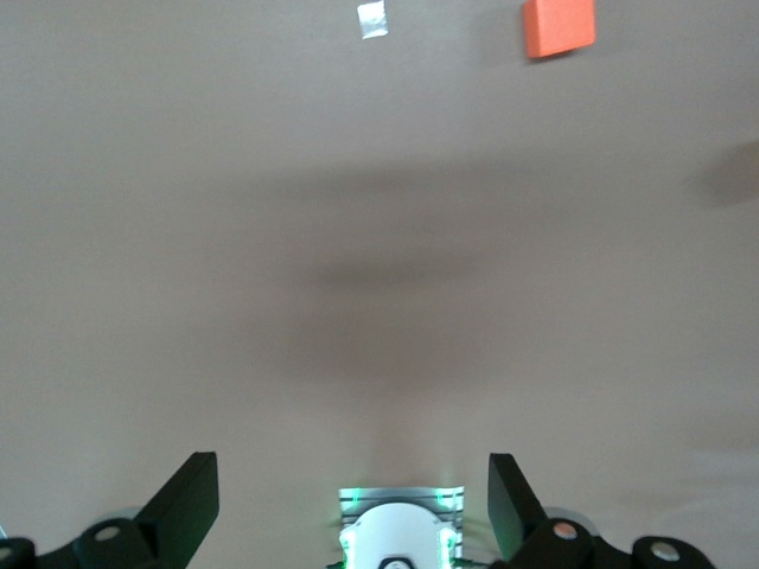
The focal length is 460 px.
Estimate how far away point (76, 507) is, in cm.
75.0
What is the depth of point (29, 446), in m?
0.694
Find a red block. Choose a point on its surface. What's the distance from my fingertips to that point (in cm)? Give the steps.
Where the fingertips would meet: at (354, 463), depth ≈ 16.4 cm
Red block: at (560, 26), depth ≈ 41.2 cm
Forward = object depth − fingertip depth = 41.2 − 16.4 = 24.8 cm
Right of the fingertips ≈ 17.0 cm
Down from the fingertips ≈ -30.0 cm
Distance = √(forward² + right² + down²) = √(24.8² + 17.0² + (-30.0)²) = 42.5 cm
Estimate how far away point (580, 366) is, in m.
0.620
